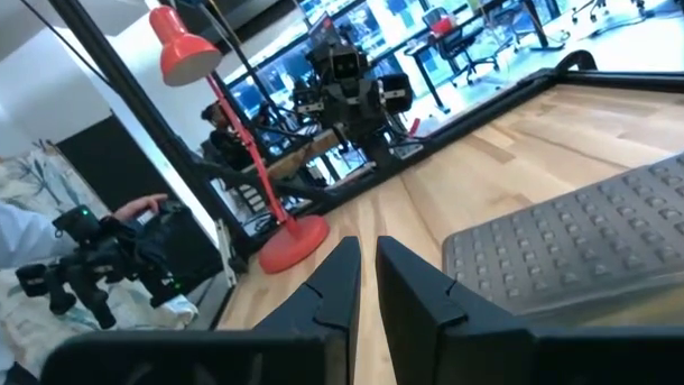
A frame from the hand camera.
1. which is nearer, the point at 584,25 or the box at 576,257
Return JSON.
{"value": "box at 576,257"}
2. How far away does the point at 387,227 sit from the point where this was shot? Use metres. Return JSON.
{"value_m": 0.577}
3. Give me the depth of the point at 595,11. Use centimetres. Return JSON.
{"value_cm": 375.4}
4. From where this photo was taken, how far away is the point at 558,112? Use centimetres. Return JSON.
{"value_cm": 59.2}
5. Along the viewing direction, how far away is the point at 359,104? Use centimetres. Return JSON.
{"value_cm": 57.2}
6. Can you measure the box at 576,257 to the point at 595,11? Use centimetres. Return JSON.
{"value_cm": 470.3}
